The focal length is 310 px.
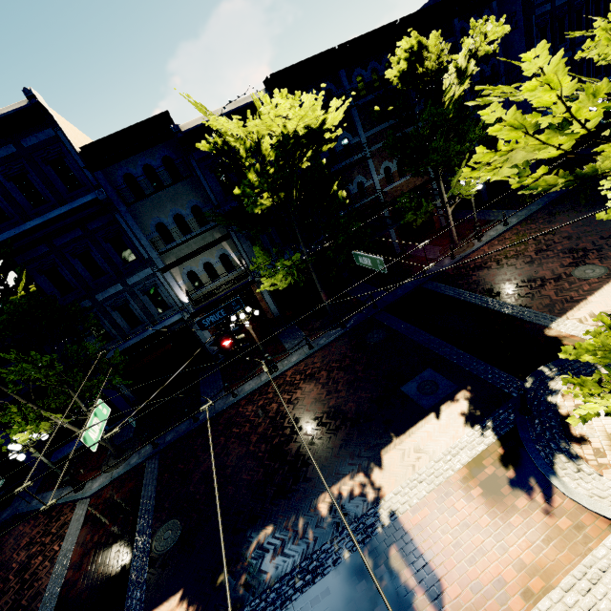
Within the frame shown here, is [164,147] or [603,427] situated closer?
[603,427]

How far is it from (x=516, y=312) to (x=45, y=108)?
20.4 m

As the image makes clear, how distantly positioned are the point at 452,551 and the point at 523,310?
28.9 feet

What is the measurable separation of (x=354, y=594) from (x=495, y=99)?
9.21 m

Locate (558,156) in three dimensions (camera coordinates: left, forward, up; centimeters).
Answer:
(-180, 217, 106)

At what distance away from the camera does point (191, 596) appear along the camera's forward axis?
26.2ft

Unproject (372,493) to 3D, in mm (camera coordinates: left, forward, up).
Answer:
(-1823, 8273, -5080)

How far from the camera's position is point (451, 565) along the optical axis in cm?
638

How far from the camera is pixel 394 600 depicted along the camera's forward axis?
20.6ft

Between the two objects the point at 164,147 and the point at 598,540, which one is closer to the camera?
the point at 598,540

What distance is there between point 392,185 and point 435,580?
18.7 m

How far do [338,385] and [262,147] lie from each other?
916cm

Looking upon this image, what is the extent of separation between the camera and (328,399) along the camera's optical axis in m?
11.9

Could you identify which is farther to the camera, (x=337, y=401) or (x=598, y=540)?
(x=337, y=401)

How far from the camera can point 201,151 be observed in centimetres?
1488

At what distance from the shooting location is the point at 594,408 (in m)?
4.13

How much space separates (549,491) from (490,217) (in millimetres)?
17162

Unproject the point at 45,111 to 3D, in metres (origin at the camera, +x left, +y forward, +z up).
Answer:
(10.60, 12.45, 7.92)

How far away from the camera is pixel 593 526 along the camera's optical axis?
236 inches

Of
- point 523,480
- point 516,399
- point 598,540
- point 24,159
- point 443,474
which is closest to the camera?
point 598,540

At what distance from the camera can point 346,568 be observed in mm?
7090

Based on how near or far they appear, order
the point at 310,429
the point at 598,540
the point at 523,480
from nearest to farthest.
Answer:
the point at 598,540, the point at 523,480, the point at 310,429

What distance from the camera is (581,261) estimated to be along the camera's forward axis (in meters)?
12.6
